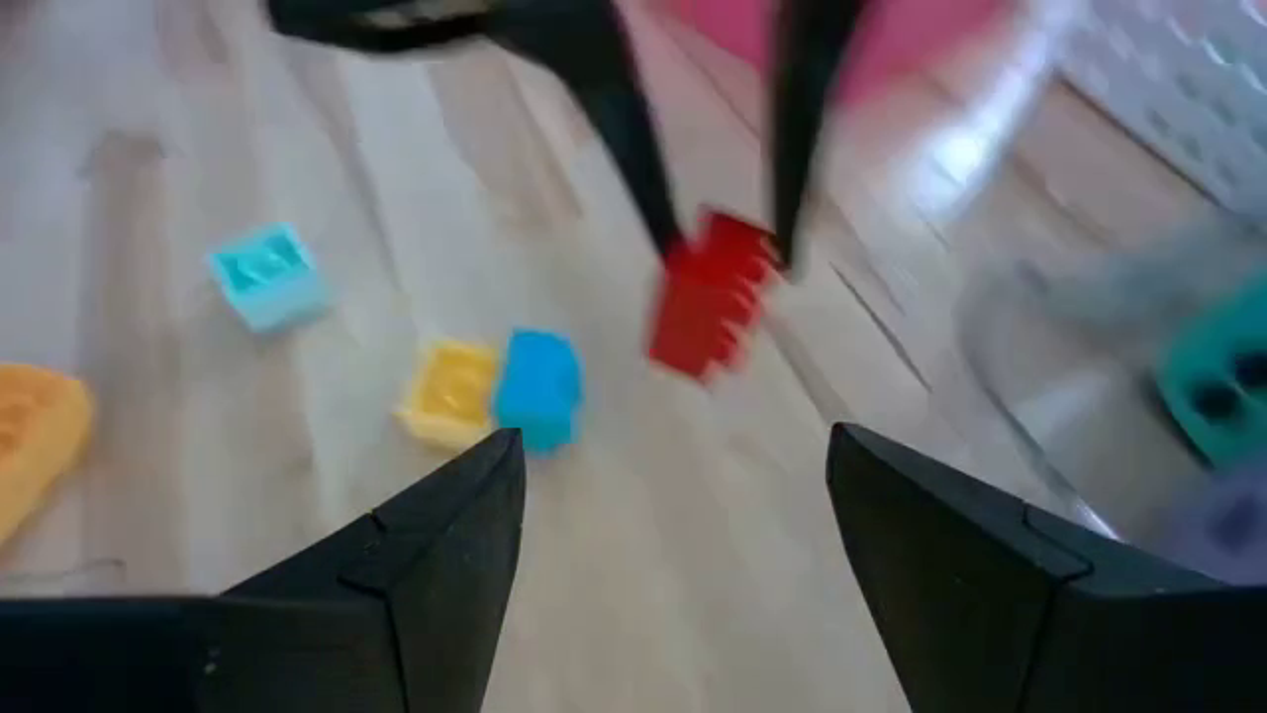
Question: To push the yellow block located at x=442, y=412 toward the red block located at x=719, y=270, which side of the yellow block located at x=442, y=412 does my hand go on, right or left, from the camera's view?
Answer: Left.

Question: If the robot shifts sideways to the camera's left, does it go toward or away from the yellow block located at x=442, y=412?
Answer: Toward.

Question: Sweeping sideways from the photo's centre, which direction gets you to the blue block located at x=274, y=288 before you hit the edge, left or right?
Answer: Left.

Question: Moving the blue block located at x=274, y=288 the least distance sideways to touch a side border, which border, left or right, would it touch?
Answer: Left.

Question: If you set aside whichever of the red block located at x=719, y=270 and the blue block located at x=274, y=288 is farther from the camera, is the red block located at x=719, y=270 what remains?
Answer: Yes.

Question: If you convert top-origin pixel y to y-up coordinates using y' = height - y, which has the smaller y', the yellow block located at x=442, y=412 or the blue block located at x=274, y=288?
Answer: The yellow block.

